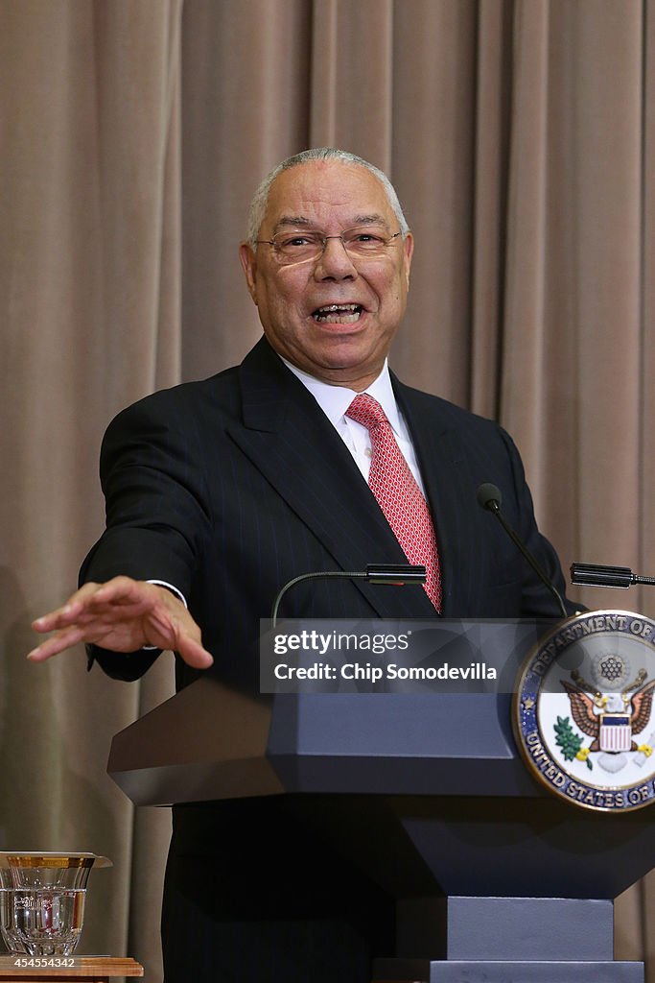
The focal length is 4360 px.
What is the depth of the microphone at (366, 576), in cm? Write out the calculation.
Opposite edges: (273, 606), (423, 566)
True size across the line of sight ≈ 13.2 cm
Size in the image = √((423 - 273)² + (606 - 566)²) = 155 px
Distance = focal length · true size / size in the image = 4360 · 13.2 / 155 = 371.3 cm
